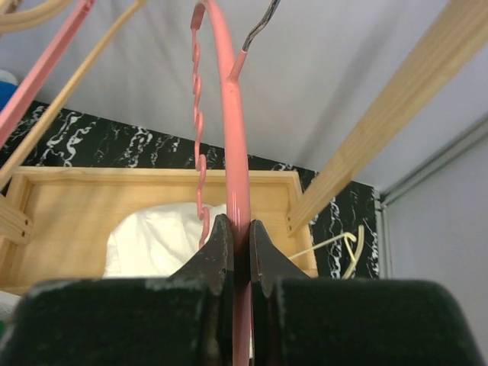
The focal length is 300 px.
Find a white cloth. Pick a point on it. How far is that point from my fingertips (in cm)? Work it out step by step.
Where the fingertips would meet: at (243, 225), depth ≈ 14.9 cm
White cloth: at (155, 240), depth ≈ 49.9 cm
Forward = object depth − fingertip depth = 49.9 − 14.9 = 35.0 cm
Right of the fingertips ≈ -15.2 cm
Down from the fingertips ≈ 7.2 cm
Straight-line distance = √(forward² + right² + down²) = √(35.0² + (-15.2)² + 7.2²) = 38.8 cm
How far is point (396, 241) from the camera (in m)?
0.711
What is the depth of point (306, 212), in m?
0.550
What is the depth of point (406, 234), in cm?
68.4
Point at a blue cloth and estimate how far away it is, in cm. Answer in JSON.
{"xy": [8, 89], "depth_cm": 56.0}
